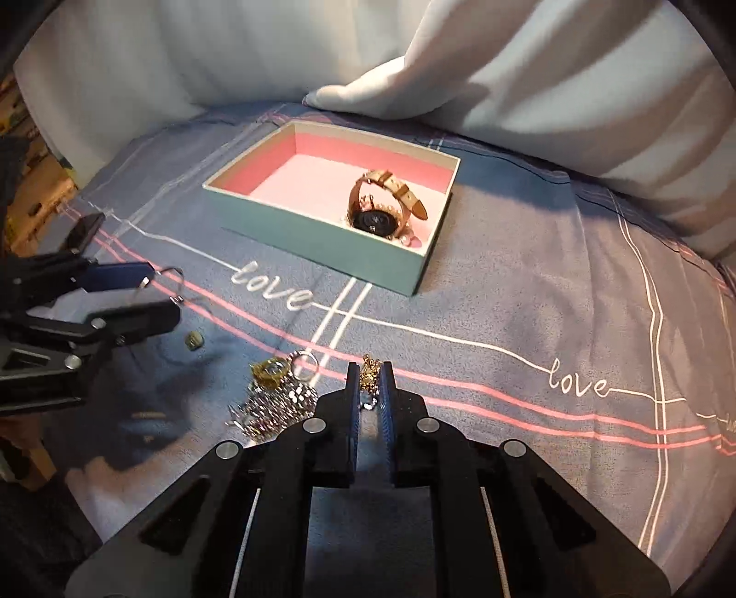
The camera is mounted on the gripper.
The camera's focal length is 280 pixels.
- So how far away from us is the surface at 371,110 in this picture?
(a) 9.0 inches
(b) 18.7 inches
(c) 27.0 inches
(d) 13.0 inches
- (d) 13.0 inches
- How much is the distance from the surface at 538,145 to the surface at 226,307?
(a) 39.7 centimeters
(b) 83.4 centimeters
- (a) 39.7 centimeters
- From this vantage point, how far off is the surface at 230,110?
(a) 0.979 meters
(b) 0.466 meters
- (b) 0.466 meters
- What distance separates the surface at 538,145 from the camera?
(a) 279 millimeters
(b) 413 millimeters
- (a) 279 millimeters
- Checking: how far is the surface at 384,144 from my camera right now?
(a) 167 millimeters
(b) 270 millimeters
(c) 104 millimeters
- (b) 270 millimeters
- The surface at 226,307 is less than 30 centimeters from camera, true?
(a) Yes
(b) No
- (a) Yes
